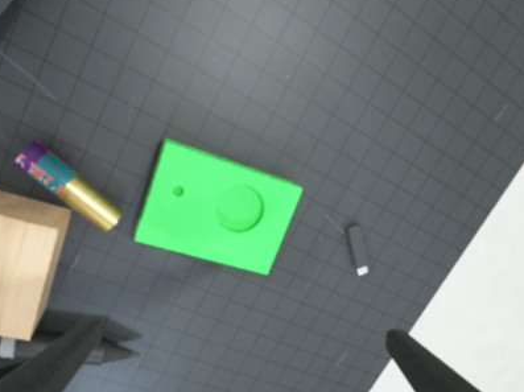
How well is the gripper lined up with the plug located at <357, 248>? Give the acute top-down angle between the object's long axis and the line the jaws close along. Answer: about 70°
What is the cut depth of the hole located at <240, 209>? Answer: about 6mm
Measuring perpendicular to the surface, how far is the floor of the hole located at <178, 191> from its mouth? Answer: about 5mm
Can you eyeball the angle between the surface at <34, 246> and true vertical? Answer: about 90°
